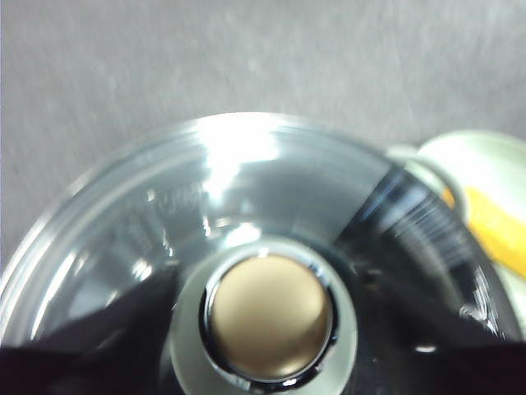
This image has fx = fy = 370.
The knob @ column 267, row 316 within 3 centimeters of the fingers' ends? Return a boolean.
True
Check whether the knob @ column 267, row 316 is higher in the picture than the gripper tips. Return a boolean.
False
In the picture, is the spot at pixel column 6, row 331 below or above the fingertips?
Below
